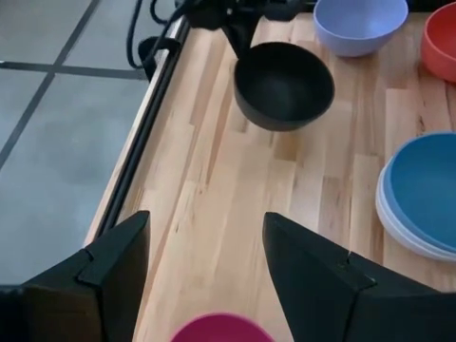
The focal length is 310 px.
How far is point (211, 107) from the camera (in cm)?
59.4
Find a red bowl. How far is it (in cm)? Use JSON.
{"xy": [453, 43], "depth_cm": 51.9}
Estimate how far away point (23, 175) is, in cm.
184.6
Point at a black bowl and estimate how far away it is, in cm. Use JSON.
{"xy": [282, 77], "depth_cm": 48.8}
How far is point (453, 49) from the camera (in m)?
0.520
